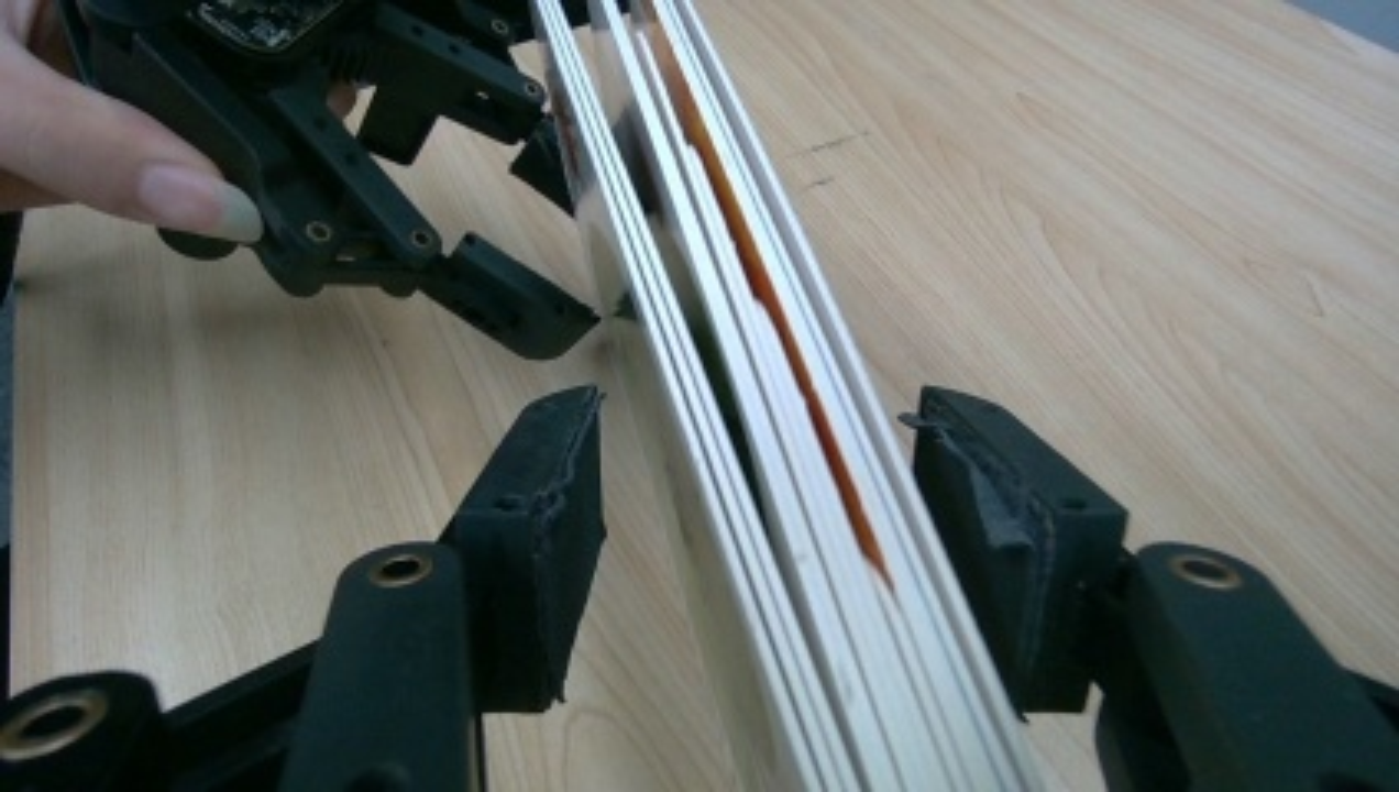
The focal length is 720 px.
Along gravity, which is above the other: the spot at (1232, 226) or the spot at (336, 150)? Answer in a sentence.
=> Of the spot at (1232, 226) and the spot at (336, 150), the spot at (336, 150) is higher.
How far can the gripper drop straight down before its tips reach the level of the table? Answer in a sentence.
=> To bring its tips level with the table, the hand must descend 9.6 cm.
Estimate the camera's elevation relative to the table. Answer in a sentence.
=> The camera is 19.2 cm above the table.
